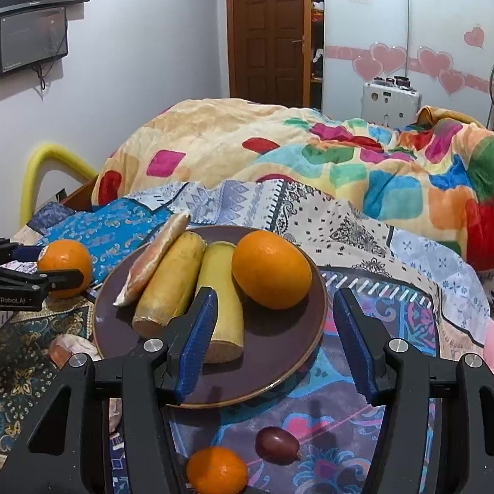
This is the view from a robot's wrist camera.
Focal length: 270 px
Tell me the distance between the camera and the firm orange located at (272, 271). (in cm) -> Approx. 17.7cm.
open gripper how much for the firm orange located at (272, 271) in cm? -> Approx. 6.1cm.
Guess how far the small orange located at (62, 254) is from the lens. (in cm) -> Approx. 19.9cm.
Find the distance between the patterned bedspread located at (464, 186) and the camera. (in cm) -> Approx. 44.4cm.
